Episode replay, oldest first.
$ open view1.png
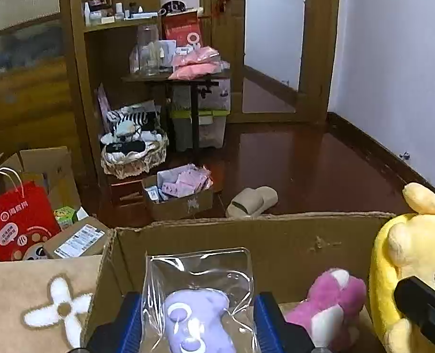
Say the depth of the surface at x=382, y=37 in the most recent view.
1.398 m
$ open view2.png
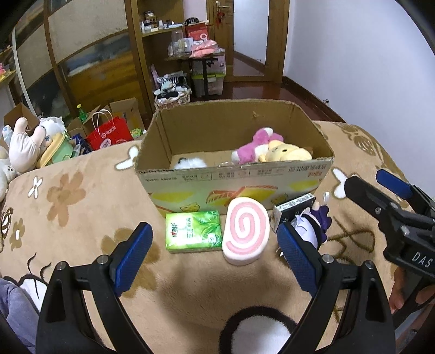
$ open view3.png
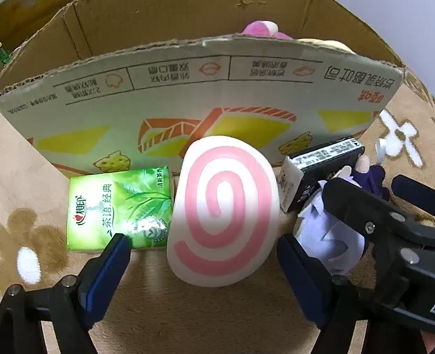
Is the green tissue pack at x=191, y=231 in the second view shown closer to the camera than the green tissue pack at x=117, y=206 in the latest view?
No
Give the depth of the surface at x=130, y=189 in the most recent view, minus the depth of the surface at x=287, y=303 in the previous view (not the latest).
-0.034 m
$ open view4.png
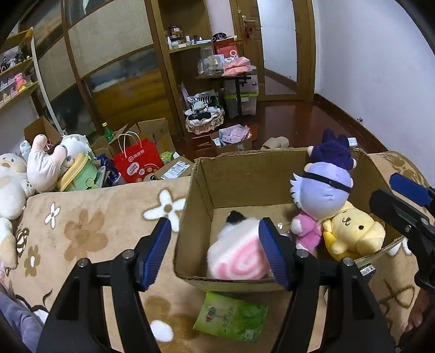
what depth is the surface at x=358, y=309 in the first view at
0.215 m
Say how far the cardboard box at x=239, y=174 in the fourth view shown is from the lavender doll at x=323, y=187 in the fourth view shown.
0.108 m
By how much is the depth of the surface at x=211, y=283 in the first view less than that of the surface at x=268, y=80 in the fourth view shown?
1.421 m
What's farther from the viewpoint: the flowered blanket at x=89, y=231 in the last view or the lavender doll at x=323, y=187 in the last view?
The flowered blanket
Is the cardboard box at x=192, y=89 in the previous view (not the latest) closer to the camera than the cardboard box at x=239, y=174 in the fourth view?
Yes
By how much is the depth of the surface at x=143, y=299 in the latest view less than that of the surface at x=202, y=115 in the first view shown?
1.227 m
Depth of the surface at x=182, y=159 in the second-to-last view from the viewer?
0.141 m
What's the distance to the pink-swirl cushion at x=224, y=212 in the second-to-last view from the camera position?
0.100 m
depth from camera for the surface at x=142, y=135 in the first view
1.151 m
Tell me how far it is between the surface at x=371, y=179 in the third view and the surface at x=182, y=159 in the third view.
0.138 m
